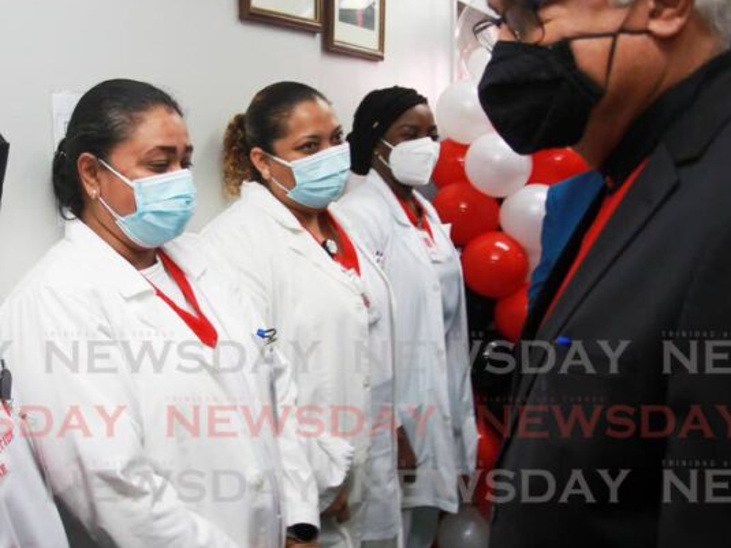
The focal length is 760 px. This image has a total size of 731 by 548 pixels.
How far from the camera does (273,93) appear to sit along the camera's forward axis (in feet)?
6.84

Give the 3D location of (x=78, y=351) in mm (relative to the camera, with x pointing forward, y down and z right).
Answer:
(1246, 133, -491)

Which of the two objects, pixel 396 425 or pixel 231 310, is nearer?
pixel 231 310

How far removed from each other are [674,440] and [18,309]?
1.03m

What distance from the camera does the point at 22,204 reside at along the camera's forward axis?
1.48 metres

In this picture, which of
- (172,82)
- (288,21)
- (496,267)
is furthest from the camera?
(496,267)

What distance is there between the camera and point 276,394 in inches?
67.4

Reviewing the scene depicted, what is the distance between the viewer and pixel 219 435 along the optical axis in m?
1.42

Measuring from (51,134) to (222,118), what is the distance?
0.67 metres

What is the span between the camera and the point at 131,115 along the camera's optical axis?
146cm

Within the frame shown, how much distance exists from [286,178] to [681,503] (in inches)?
58.0

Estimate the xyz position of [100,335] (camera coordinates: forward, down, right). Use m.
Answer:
(1.28, 0.11, -0.46)

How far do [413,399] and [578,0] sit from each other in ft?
5.25

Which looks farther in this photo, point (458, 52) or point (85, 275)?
point (458, 52)

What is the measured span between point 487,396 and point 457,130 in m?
1.06

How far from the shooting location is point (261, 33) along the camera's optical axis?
2.30 metres

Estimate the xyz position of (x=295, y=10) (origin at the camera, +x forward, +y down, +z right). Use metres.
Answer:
(2.45, -0.84, -0.23)

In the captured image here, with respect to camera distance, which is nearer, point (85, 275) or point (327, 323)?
point (85, 275)

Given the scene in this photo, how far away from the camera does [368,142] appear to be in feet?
8.27

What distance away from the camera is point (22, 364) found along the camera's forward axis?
4.01 ft

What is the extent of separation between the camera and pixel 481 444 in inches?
113

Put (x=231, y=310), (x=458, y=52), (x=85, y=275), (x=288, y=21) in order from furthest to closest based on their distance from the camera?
1. (x=458, y=52)
2. (x=288, y=21)
3. (x=231, y=310)
4. (x=85, y=275)

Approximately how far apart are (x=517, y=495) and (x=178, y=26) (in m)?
1.50
